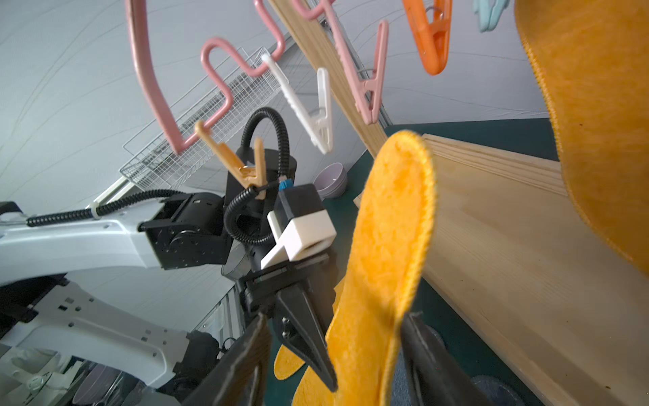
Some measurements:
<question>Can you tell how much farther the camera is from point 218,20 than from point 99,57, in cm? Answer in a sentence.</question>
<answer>In this image, point 218,20 is behind point 99,57 by roughly 8.1cm.</answer>
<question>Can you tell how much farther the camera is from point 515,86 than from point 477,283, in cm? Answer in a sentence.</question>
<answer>In this image, point 515,86 is behind point 477,283 by roughly 13.4cm.</answer>
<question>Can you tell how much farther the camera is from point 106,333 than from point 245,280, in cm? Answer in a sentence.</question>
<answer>In this image, point 106,333 is behind point 245,280 by roughly 9.3cm.</answer>
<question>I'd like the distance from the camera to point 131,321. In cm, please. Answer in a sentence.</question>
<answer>The camera is separated from point 131,321 by 32.7cm.</answer>
